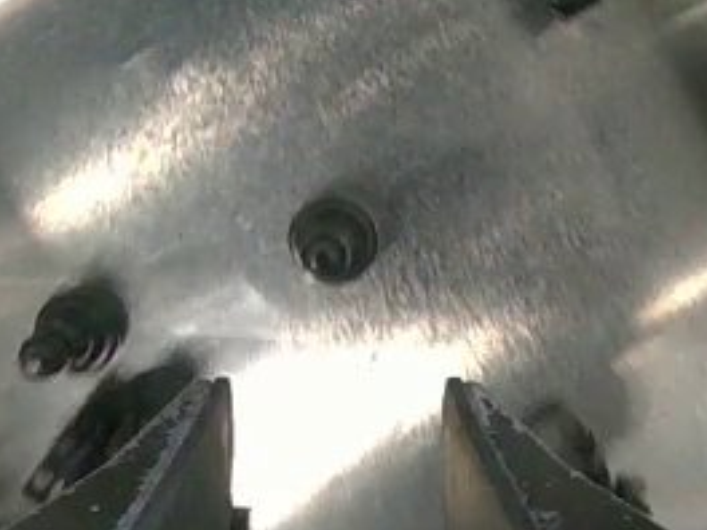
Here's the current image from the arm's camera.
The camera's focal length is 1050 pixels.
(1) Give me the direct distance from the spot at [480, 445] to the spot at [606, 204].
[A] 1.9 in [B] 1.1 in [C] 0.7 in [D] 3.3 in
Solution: [D]
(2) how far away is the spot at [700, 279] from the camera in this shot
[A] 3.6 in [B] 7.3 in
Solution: [B]
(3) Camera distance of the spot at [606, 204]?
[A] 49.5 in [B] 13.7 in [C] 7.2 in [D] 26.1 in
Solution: [C]
